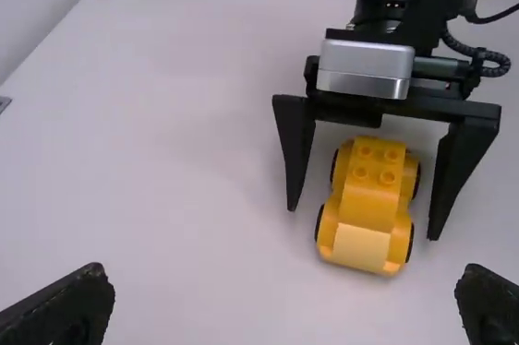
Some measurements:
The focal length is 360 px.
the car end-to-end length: 3.3in.
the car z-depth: 8.4in.
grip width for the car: 1.9in.
